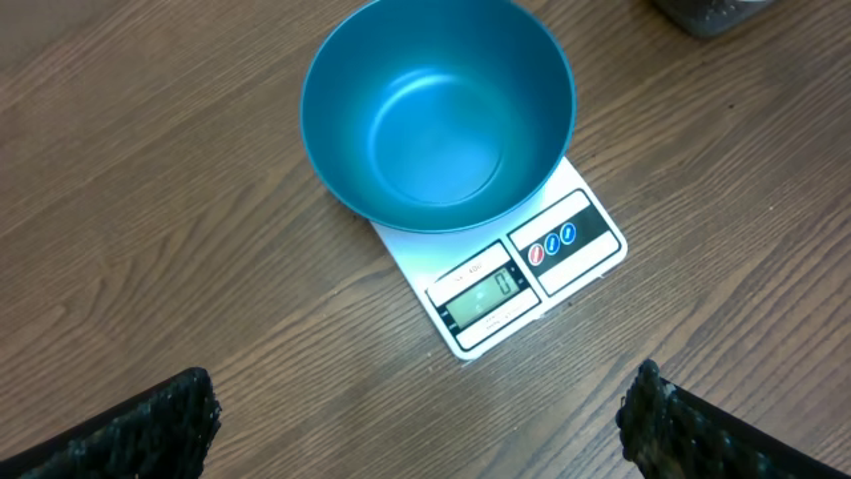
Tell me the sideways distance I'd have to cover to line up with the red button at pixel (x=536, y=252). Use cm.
8.1 cm right, approximately.
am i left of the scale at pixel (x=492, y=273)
Yes
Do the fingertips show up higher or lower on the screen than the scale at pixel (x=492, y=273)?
In the image, the fingertips appear lower than the scale at pixel (x=492, y=273).
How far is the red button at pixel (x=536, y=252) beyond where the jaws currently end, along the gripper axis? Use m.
That'd be 0.212 m.
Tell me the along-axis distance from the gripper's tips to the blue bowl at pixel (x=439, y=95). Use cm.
Around 27.9 cm to go.
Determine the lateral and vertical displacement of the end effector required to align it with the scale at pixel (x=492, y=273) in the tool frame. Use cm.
It's 4.8 cm right and 8.9 cm down in the gripper's frame.
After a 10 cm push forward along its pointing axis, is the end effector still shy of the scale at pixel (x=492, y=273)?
Yes
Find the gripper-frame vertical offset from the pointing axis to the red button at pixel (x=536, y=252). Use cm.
It's 7.6 cm down in the gripper's frame.
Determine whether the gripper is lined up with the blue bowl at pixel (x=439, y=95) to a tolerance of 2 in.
Yes
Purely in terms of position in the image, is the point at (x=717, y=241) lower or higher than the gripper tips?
In the image, the point at (x=717, y=241) appears higher than the gripper tips.
